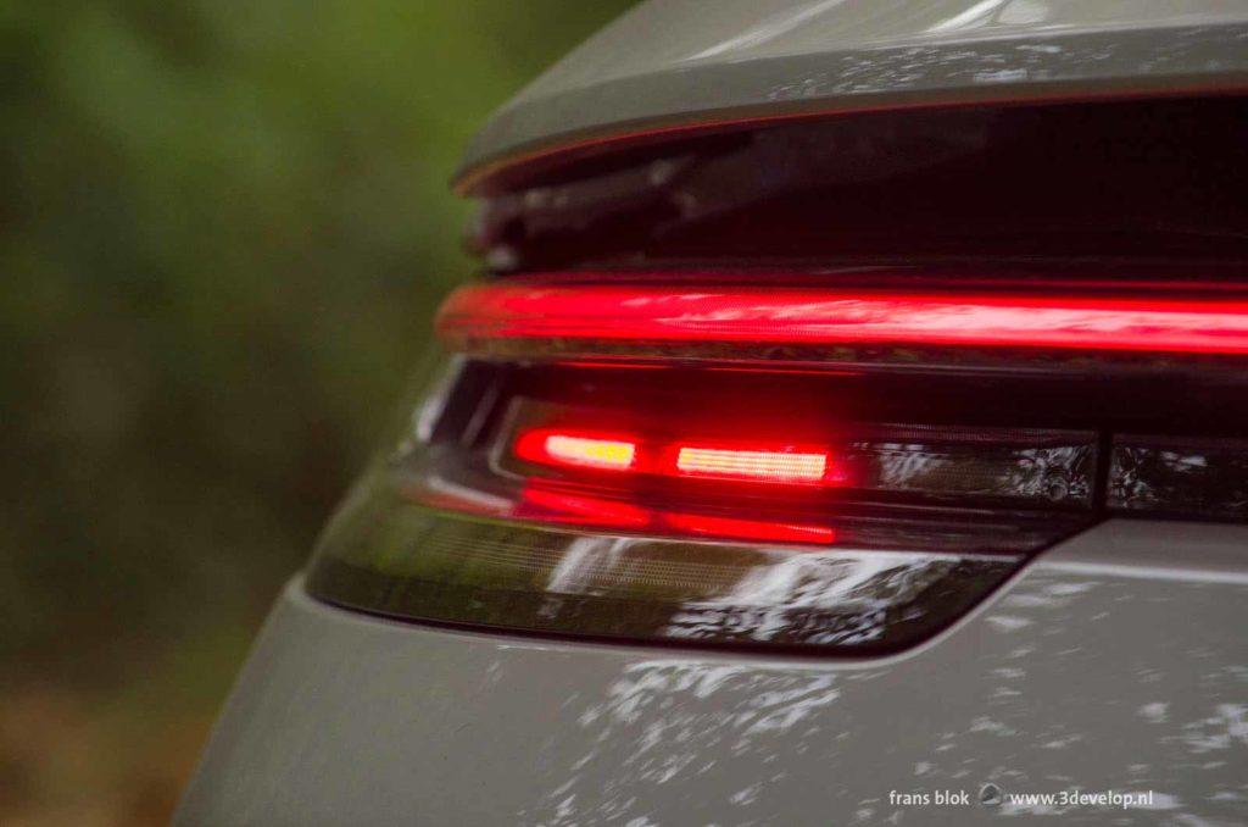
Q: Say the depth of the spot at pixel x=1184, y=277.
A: 105.3 cm
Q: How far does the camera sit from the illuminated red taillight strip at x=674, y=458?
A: 117.6 cm
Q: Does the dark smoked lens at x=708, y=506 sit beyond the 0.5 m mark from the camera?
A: Yep
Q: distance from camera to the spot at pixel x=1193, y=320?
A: 103.3 cm
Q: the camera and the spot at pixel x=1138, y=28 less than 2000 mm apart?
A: Yep
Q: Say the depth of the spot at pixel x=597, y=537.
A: 116.3 cm
